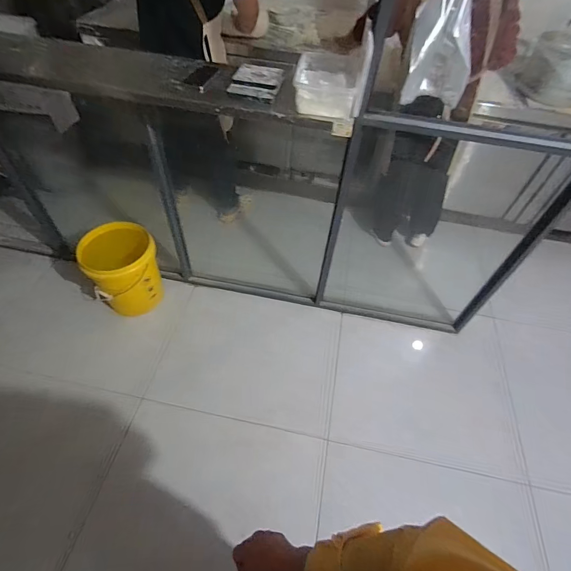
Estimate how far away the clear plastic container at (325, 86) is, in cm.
96.5
